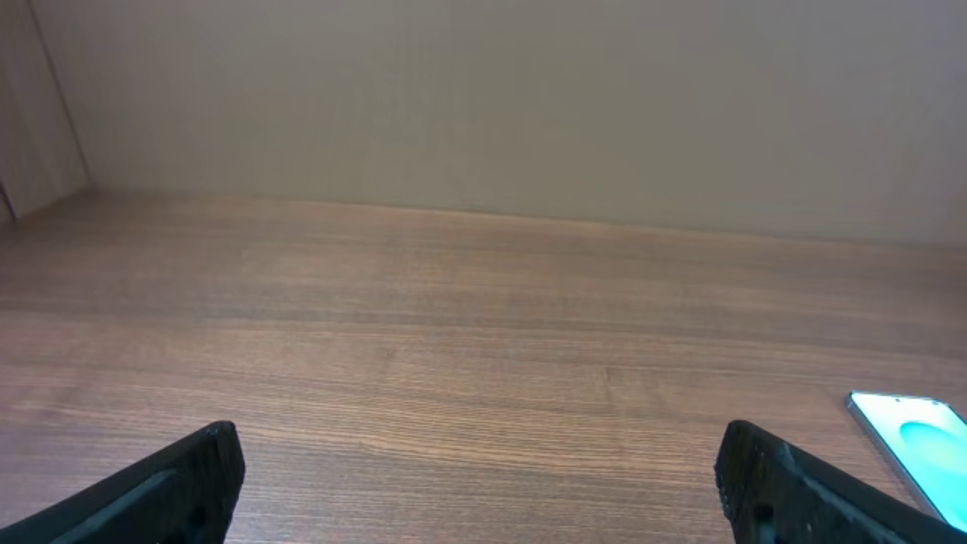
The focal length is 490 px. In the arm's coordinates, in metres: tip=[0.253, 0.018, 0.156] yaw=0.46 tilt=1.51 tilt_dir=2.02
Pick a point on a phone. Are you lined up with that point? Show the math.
Phone: at (914, 425)
Where the gripper would land if lowered straight down: below the picture
Error right in the picture ≈ 0.310 m
Error up in the picture ≈ 0.172 m
Picture right, in the arm's axes = (cos(yaw), sin(yaw)) = (cos(0.46), sin(0.46)) = (0.896, 0.444)
Picture up, in the arm's axes = (-sin(yaw), cos(yaw)) = (-0.444, 0.896)
Move = error right · picture right + error up · picture up = 0.310 · (0.896, 0.444) + 0.172 · (-0.444, 0.896) = (0.201, 0.292) m
Target = tip + move = (0.253, 0.018) + (0.201, 0.292) = (0.454, 0.310) m
Length of the move = √(0.201² + 0.292²) = 0.354 m
Lined up (within 0.02 m)? 0.354 ≥ 0.02, so no
